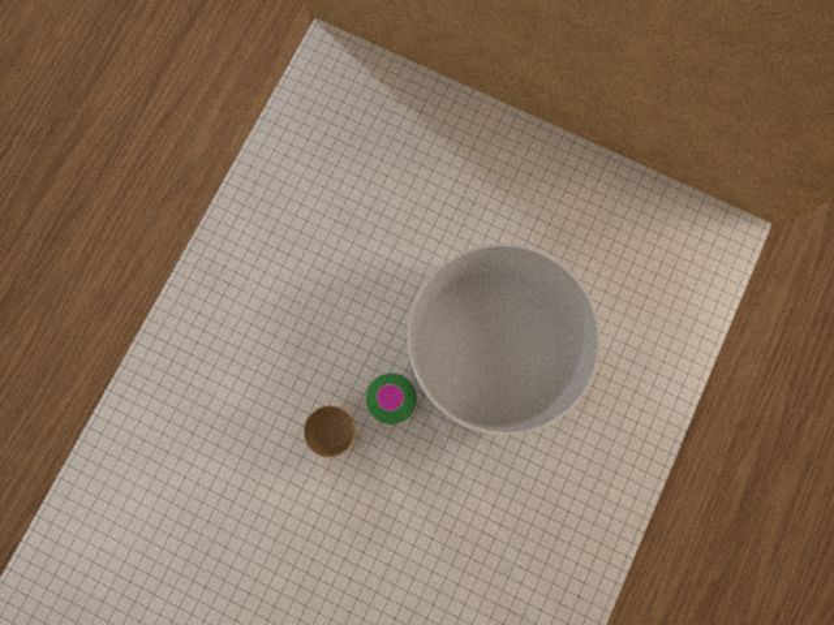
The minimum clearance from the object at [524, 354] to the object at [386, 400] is 7 millimeters.
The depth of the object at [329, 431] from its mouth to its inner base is 54 millimeters.
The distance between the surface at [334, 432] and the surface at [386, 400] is 155 millimeters.
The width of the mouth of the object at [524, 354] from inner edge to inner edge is 223 millimeters.
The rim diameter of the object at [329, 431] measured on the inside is 62 millimeters.
